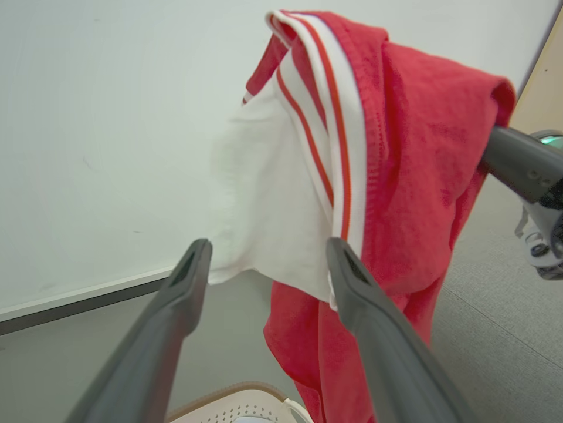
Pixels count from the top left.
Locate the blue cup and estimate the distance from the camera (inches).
Not in the image.
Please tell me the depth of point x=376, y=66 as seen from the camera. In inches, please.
4.8
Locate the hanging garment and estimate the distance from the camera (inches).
x=408, y=177, 4.9 inches
